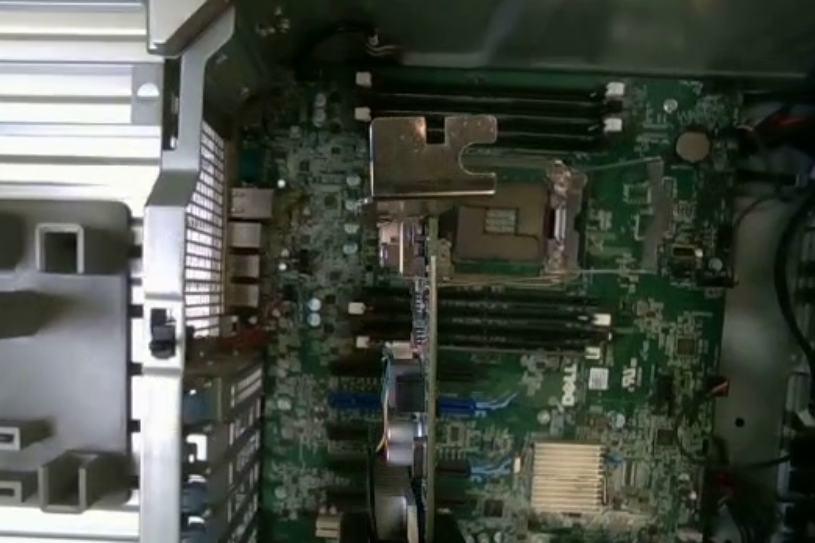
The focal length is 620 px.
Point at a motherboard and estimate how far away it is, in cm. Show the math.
Pixel: (580, 348)
Edges: (252, 318), (721, 325)
Apparent span = √((721 - 252)² + (325 - 318)²) = 469 px
Actual span ≈ 28.9 cm
Distance = focal length · actual span / apparent span = 620 · 28.9 / 469 = 38.2 cm
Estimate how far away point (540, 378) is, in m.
0.384
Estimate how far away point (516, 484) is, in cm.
39.0
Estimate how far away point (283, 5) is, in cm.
30.0
